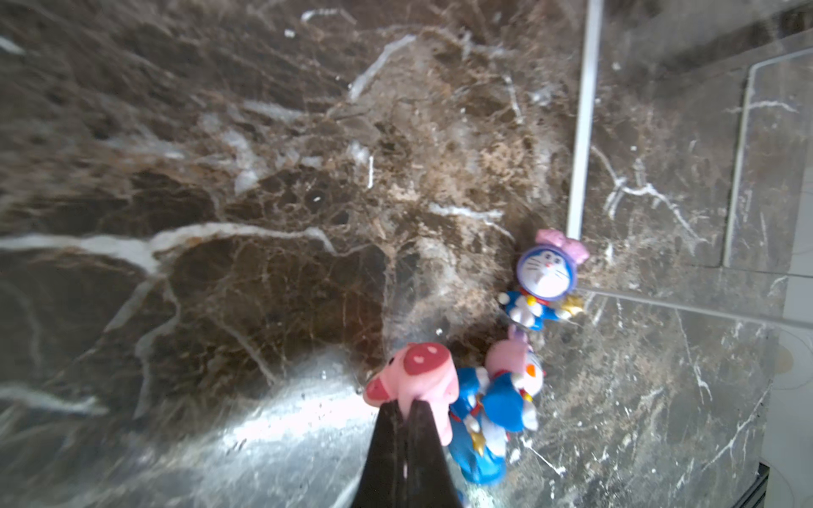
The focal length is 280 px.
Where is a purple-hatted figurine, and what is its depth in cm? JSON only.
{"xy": [546, 267], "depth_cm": 14.4}
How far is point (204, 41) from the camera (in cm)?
9.2
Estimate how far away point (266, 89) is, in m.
0.101
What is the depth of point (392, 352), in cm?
13.3
